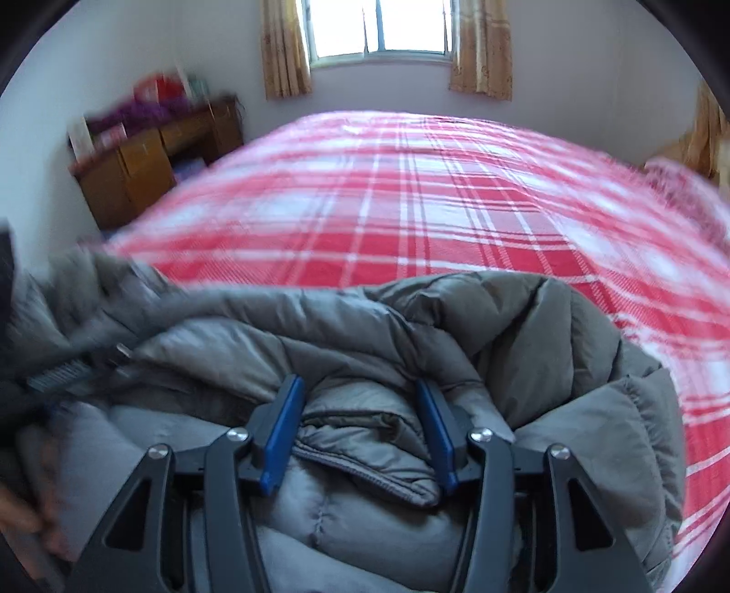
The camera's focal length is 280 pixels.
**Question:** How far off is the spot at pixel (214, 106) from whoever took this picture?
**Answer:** The camera is separated from the spot at pixel (214, 106) by 1282 millimetres.

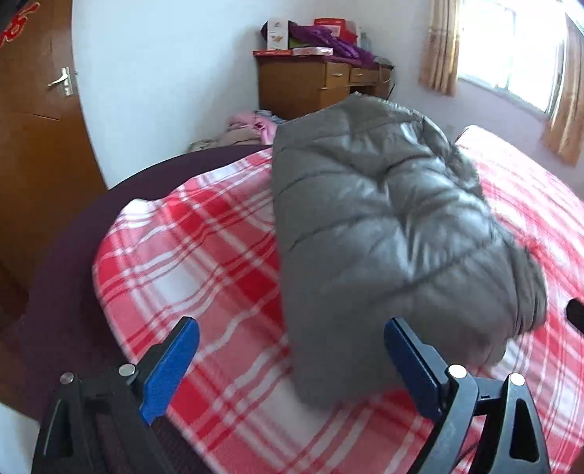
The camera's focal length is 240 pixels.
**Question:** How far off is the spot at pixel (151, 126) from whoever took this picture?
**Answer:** The camera is separated from the spot at pixel (151, 126) by 1110 millimetres.

